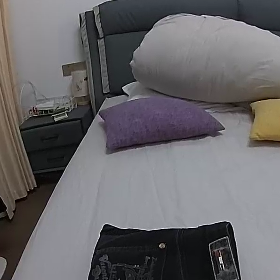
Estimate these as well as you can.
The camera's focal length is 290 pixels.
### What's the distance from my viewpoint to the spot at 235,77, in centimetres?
Around 126.4 centimetres.

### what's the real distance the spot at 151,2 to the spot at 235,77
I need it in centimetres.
Around 86.9 centimetres.

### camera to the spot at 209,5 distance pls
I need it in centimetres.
Around 173.9 centimetres.

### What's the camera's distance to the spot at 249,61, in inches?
Around 48.8 inches.

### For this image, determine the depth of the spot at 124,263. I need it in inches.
Around 18.2 inches.

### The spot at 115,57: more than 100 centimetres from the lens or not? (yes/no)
Yes.

